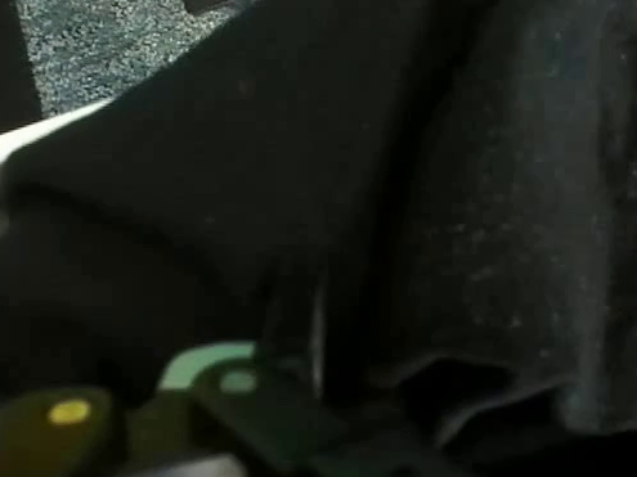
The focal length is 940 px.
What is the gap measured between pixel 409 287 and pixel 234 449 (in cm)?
4.7

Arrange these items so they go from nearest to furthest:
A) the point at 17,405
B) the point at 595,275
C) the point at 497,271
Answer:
1. the point at 17,405
2. the point at 497,271
3. the point at 595,275

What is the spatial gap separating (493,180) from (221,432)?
6.1 centimetres

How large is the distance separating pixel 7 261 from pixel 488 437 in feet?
0.316

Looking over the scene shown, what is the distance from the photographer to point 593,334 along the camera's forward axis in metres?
0.163

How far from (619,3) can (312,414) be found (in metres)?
0.109

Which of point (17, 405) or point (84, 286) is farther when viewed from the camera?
point (84, 286)

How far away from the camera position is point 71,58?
1.030 meters

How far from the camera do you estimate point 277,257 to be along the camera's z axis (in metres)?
0.159

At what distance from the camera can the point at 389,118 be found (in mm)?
164

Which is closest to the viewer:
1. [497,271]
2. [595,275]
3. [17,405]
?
[17,405]

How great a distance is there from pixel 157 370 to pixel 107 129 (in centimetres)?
4.9

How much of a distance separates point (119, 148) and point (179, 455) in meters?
0.081

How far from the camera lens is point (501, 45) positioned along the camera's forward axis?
15.6cm

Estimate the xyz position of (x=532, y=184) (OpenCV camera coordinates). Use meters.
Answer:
(0.034, -0.009, 0.147)

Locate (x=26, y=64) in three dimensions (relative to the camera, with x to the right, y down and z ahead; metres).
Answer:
(-0.312, -0.188, 1.036)

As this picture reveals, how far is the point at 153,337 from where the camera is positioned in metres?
0.169

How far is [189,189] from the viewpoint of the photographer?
0.561ft

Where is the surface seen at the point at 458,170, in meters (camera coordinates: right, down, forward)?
(0.023, -0.011, 0.151)

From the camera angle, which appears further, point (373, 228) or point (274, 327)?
point (373, 228)

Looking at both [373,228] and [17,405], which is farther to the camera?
[373,228]

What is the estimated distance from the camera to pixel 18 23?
103.3 centimetres

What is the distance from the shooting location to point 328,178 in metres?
0.162
